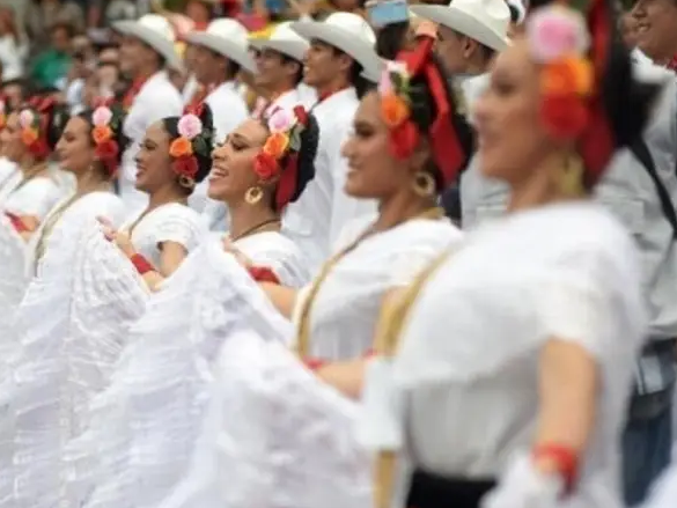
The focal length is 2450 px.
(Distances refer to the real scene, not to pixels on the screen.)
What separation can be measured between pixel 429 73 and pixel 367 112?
0.18 meters

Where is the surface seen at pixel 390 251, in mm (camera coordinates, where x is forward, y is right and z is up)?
(5620, 119, 5)

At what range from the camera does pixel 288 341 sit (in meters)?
6.33

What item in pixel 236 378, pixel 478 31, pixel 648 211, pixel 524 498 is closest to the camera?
pixel 524 498

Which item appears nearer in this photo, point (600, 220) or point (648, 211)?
point (600, 220)

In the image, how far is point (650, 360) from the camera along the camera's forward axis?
6.28 m

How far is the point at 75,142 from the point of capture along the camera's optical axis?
1017 cm

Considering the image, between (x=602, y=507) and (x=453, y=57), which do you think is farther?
(x=453, y=57)

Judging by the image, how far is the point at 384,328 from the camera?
16.2ft

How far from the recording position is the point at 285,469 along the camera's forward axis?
5.24 m

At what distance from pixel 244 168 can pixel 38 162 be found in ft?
13.8

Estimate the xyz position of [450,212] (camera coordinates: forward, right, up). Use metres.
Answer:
(7.37, 0.34, 0.12)

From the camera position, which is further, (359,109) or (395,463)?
(359,109)

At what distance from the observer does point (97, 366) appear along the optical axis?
8429 millimetres

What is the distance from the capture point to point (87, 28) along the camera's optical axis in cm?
2253

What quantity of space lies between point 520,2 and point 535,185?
515 centimetres

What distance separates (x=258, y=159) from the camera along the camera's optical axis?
25.4 feet

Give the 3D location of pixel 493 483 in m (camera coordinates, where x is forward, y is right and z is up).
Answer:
(4.71, 0.30, -0.44)

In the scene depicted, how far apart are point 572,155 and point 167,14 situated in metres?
14.5

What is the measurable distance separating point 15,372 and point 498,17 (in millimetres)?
2174

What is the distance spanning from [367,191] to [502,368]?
125cm

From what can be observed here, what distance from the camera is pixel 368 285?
18.6 feet

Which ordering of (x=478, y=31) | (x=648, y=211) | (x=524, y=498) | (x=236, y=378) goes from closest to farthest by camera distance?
(x=524, y=498) → (x=236, y=378) → (x=648, y=211) → (x=478, y=31)
